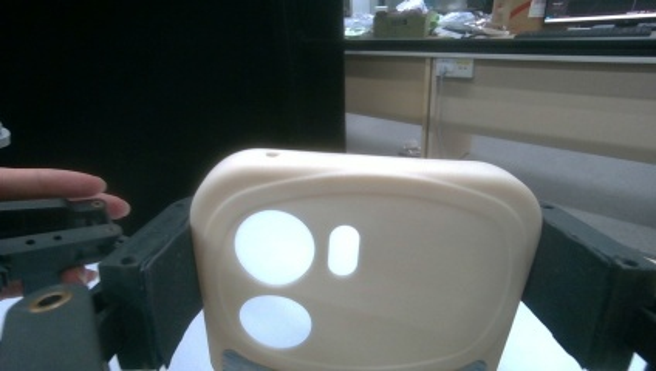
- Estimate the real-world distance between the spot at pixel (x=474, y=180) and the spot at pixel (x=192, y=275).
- 6.7 centimetres
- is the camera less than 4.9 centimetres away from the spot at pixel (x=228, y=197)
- no
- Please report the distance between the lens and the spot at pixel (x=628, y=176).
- 178.7 centimetres
